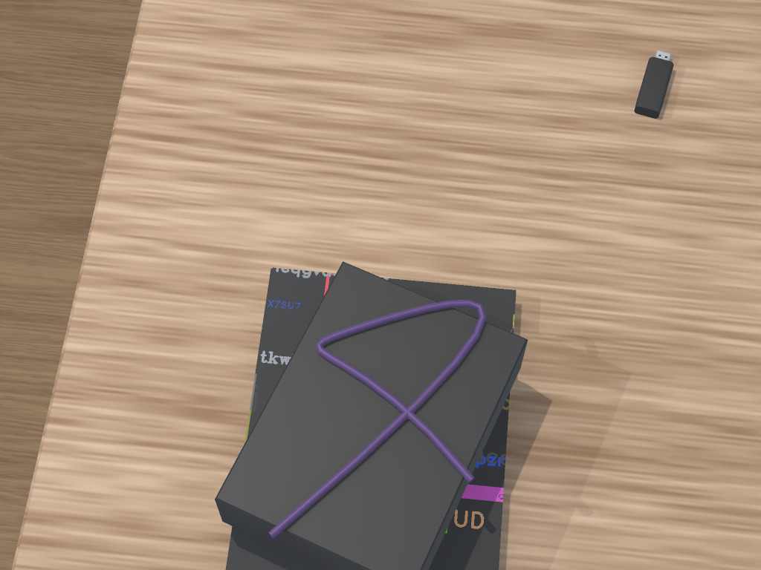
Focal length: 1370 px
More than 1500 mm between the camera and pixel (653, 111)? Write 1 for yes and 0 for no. 0
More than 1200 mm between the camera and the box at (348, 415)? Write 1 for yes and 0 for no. 0
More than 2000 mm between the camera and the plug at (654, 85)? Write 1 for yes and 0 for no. 0
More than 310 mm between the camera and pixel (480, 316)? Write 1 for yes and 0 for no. 1
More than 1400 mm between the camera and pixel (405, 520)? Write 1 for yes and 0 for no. 0
